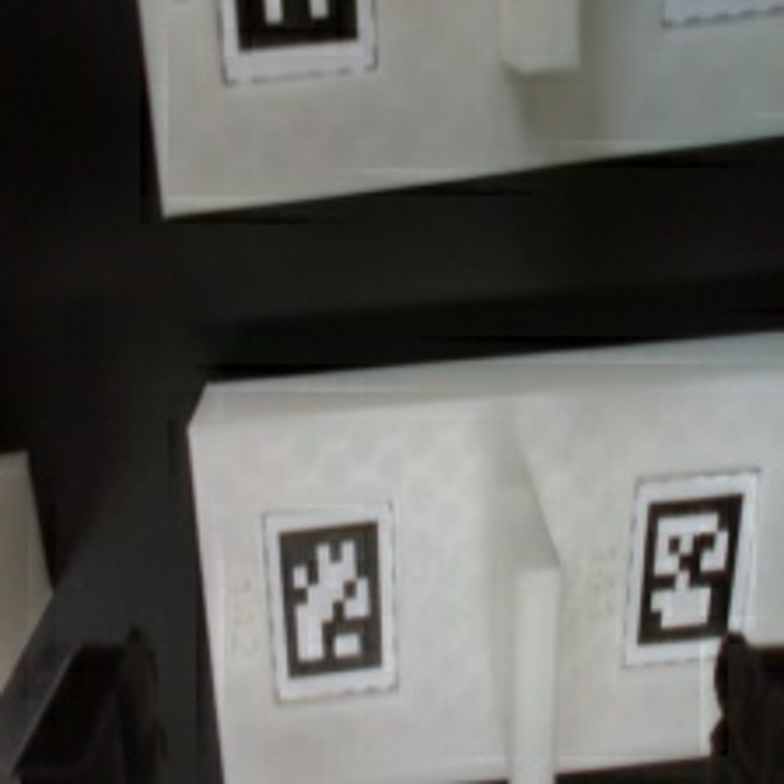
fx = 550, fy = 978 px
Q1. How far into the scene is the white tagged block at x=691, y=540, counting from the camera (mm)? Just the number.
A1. 115

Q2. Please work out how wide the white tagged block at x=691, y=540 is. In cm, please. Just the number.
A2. 2.5

